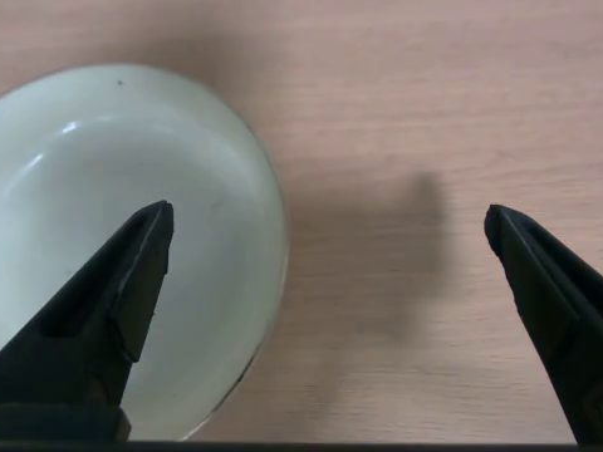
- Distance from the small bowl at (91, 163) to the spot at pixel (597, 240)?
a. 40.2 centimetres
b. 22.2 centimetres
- b
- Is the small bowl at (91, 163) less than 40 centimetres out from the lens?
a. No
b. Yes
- b
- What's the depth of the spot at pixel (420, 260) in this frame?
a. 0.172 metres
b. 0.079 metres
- a
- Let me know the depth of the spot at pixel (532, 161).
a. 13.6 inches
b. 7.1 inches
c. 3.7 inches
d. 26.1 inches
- b
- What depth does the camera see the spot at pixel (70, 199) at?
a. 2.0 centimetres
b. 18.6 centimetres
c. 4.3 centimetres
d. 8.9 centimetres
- b
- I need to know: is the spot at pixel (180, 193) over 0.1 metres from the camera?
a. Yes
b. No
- a
